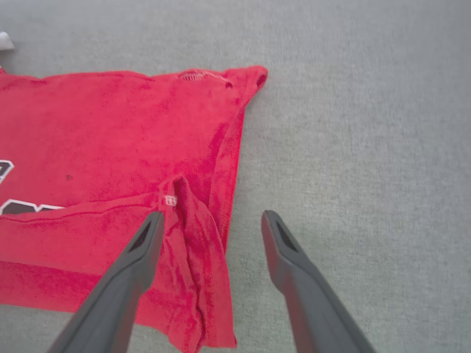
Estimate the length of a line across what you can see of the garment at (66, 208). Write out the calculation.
Real size ≈ 21.5 cm
Opposite edges: (48, 309), (91, 73)
Size in pixels = sqrt((91 - 48)^2 + (309 - 73)^2) = 240 px
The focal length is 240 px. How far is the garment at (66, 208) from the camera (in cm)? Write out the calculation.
Distance = focal length * real size / size in pixels = 240 * 21.5 / 240 = 21.5 cm
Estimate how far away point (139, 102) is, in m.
0.227
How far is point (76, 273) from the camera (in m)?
0.188
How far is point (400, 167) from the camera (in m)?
0.190
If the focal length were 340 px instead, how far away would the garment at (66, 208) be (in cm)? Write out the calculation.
Distance = focal length * real size / size in pixels = 340 * 21.5 / 240 = 30.5 cm
